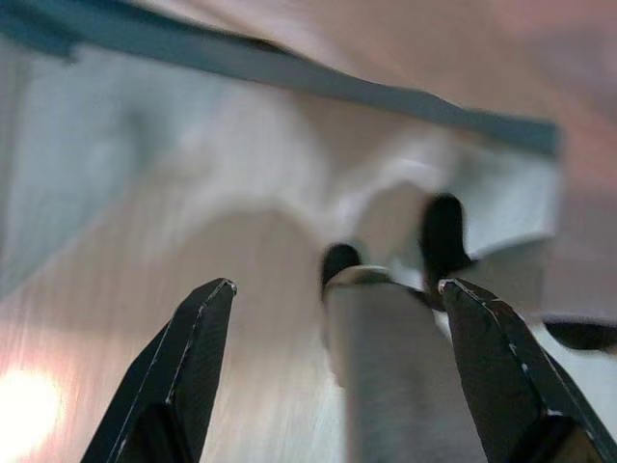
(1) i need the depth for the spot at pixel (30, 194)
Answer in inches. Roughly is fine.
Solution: about 25 inches
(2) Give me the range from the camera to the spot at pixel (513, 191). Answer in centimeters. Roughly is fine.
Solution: about 60 centimeters
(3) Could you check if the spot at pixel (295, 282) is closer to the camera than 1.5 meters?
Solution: yes
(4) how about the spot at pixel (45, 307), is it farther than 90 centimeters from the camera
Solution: no
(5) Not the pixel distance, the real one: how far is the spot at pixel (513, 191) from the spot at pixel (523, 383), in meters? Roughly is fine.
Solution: about 0.60 meters
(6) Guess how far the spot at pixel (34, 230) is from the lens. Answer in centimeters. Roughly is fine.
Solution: about 62 centimeters
